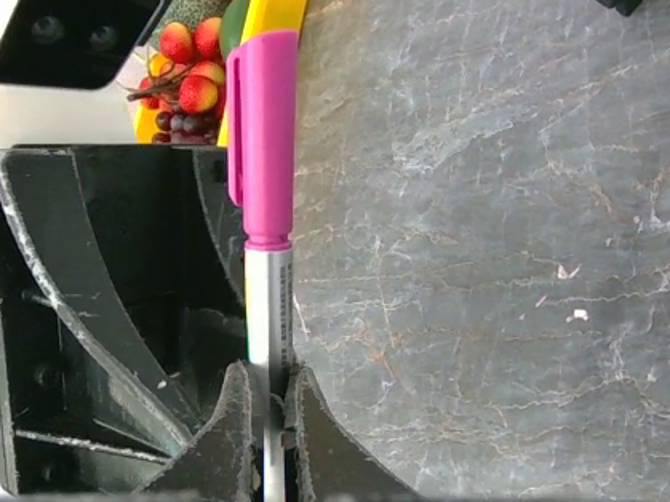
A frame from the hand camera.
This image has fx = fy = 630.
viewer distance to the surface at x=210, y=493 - 8.1 centimetres
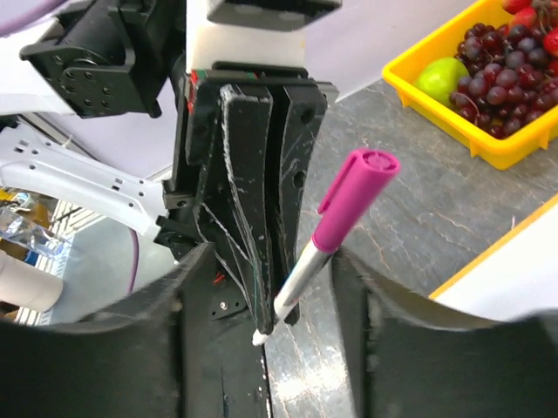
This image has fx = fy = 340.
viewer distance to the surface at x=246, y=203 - 16.4 centimetres
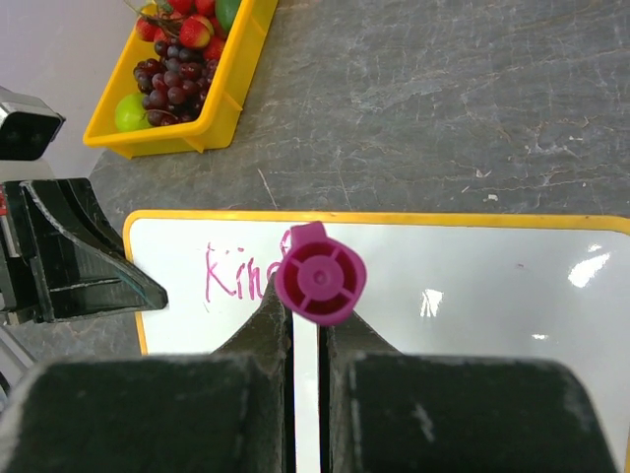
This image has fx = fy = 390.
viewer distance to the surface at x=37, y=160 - 28.3 centimetres
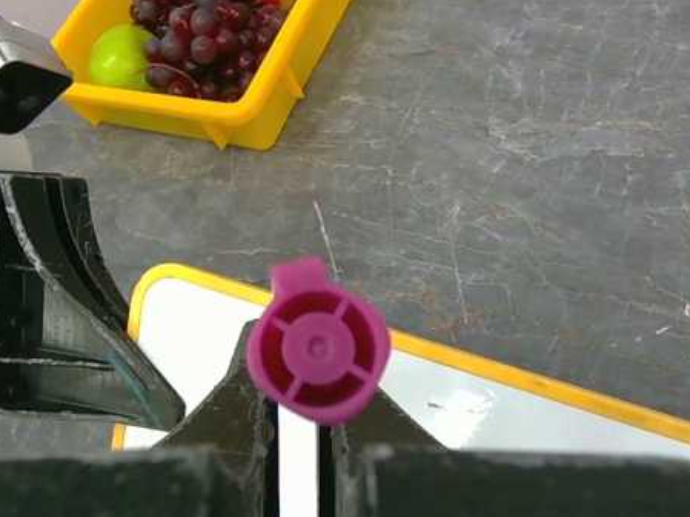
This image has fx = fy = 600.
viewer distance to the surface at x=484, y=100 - 43.4 centimetres
